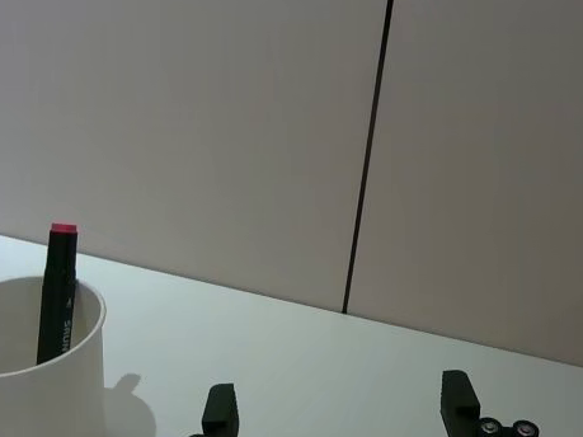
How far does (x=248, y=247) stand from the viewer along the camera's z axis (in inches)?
19.57

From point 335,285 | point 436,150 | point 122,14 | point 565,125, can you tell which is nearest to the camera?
point 565,125

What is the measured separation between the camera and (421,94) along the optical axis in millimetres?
384

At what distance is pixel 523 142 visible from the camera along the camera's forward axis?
1.225 feet

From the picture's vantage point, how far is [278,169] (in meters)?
0.450

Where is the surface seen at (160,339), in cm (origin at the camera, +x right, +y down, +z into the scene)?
(-11.6, 10.9, 44.9)

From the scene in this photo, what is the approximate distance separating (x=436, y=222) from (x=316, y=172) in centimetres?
11.3

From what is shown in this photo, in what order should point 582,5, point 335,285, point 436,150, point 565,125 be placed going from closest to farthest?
point 582,5 → point 565,125 → point 436,150 → point 335,285

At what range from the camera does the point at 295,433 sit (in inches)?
14.54

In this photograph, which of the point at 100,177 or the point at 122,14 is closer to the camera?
the point at 122,14

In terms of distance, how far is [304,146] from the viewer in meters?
0.433

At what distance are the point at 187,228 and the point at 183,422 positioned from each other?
0.199 m

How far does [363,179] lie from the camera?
431mm

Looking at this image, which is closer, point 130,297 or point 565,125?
point 565,125

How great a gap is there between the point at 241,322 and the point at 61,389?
22.1 centimetres

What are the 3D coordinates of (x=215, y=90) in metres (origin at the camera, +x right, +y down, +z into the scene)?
(-0.064, -0.108, 0.436)

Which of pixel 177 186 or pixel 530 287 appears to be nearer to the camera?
pixel 530 287

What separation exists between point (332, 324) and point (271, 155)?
0.172 metres

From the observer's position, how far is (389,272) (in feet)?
1.514

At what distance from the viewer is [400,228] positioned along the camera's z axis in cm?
43.8

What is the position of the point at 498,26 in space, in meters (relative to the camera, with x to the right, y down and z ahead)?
(0.145, -0.135, 0.346)

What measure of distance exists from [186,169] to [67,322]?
0.202m
